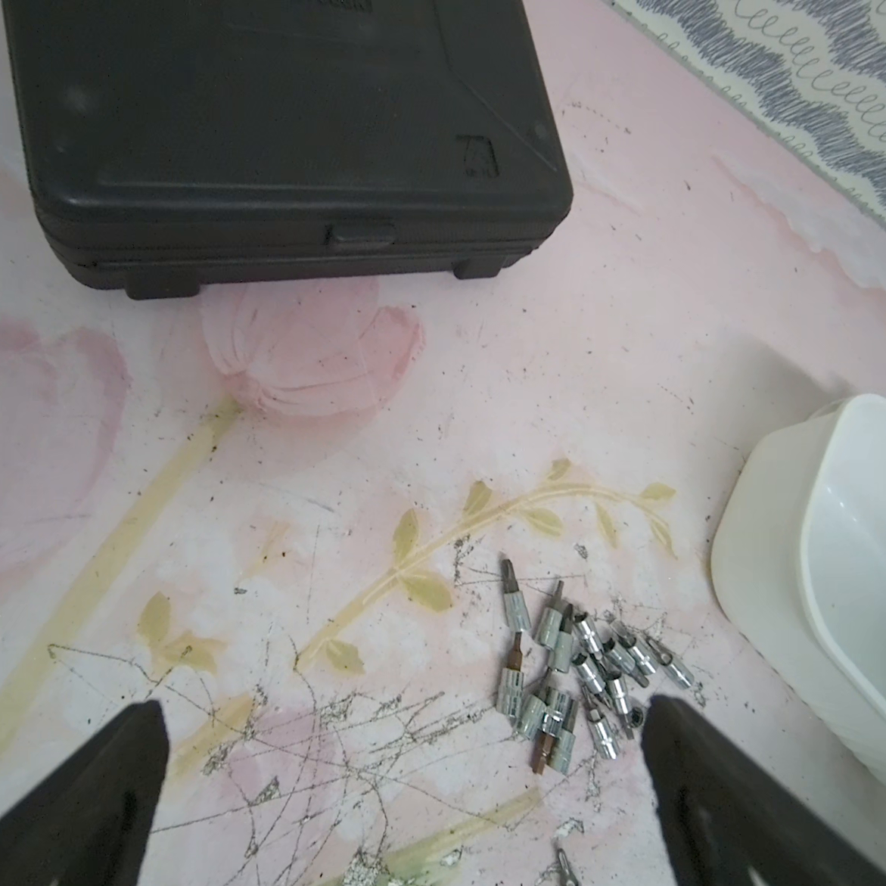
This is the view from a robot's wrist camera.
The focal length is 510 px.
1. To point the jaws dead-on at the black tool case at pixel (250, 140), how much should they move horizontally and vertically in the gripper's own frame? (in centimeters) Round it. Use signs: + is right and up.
(-6, 10)
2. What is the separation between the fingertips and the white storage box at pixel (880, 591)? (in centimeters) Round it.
45
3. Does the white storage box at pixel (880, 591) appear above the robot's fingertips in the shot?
yes
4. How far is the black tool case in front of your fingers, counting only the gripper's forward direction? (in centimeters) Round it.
16
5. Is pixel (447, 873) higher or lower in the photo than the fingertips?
lower
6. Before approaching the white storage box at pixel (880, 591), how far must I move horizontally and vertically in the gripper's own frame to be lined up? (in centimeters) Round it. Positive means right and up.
(35, -17)
